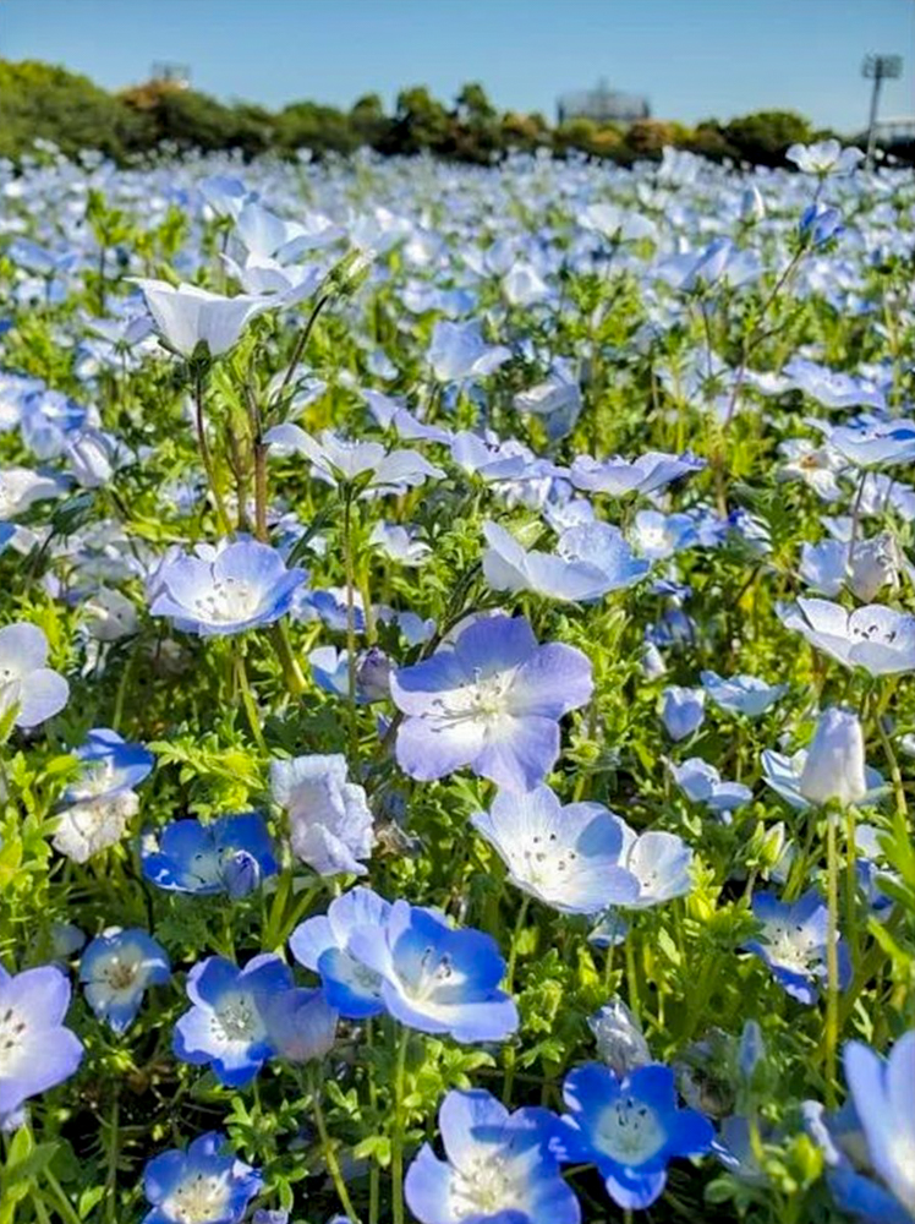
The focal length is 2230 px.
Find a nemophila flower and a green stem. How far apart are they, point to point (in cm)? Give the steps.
Nemophila flower: at (488, 704), depth ≈ 36.8 cm
Green stem: at (831, 957), depth ≈ 34.7 cm
Difference in the image plane ≈ 6.6 cm
Depth difference = 36.8 − 34.7 = 2.1 cm
Total distance = √(difference in the image plane² + depth difference²) = √(6.6² + 2.1²) = 6.9 cm
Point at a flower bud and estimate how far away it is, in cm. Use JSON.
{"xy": [836, 760], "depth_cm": 33.5}
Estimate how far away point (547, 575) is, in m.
0.362
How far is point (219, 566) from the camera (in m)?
0.409
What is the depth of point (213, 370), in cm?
41.7
